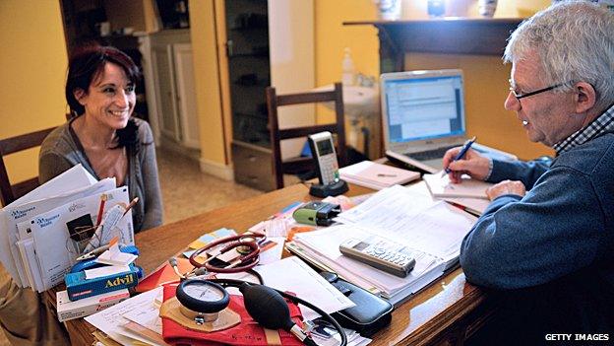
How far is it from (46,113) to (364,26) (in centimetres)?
203

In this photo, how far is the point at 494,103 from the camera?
2.51m

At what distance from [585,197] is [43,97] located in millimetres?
2833

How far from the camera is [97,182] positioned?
1067 mm

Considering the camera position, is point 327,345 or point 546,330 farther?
point 546,330

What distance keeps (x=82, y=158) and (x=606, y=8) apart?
1.49 metres

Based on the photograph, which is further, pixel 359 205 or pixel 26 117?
pixel 26 117

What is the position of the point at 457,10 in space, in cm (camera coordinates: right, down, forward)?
(80, -87, 256)

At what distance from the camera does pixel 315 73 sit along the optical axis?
3580 mm

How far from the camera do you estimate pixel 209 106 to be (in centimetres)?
380

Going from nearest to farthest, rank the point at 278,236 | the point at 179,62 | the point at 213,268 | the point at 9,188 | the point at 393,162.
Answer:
1. the point at 213,268
2. the point at 278,236
3. the point at 9,188
4. the point at 393,162
5. the point at 179,62

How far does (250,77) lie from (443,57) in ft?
5.11

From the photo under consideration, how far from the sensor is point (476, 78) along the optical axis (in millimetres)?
2547

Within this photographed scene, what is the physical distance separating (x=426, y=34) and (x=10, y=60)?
7.55 ft

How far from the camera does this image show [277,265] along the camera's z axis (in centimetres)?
104

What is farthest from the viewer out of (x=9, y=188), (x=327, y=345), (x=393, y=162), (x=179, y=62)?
(x=179, y=62)

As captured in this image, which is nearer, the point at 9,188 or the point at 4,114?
the point at 9,188

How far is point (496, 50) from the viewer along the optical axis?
2.35m

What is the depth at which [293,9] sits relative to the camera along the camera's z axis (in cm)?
334

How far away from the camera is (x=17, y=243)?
96 centimetres

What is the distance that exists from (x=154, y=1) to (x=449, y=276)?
4138 millimetres

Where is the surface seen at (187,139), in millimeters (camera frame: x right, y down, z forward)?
(-1100, -308, 4406)

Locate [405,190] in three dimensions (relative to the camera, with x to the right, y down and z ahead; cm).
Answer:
(31, 5, 148)
